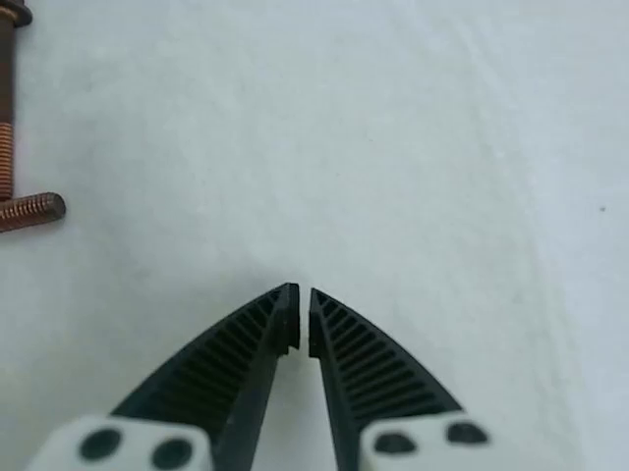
[request] Camera-to-spot at column 517, row 146 range? A rough figure will do.
[reply] Around 135 mm.
[request] Tell me the distance from the camera to the spot at column 21, row 217. A rough figure will do.
[reply] Around 141 mm.
[request] Between the spot at column 21, row 217 and the spot at column 602, row 223, how far is it? A rough figure will do.
[reply] Around 178 mm.
[request] Next, the distance between the spot at column 89, row 178 and the spot at column 50, row 285. A rough figure will do.
[reply] Around 37 mm.
